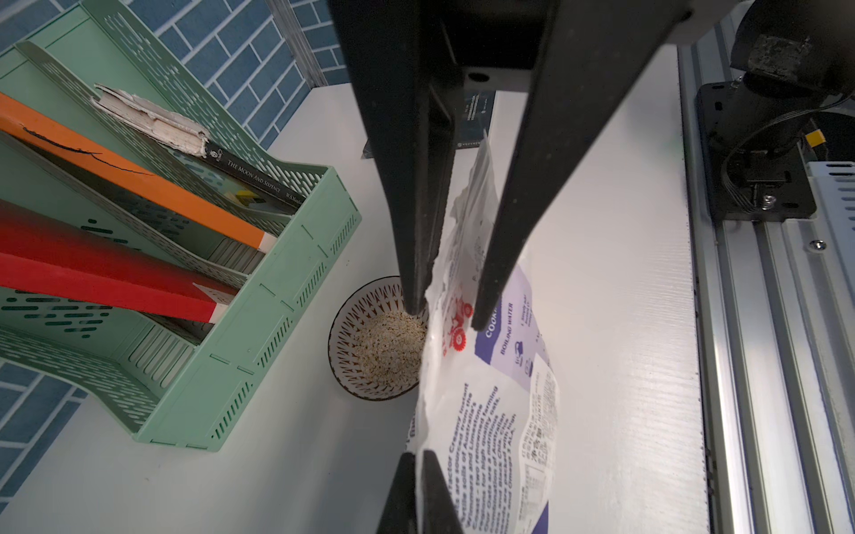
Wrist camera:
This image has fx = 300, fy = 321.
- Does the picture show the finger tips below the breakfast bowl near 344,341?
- Yes.
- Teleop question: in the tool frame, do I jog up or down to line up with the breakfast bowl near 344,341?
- Move down.
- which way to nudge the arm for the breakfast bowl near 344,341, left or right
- From what I can see, left.
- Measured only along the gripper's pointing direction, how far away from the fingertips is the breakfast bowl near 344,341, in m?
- Looks like 0.177 meters.
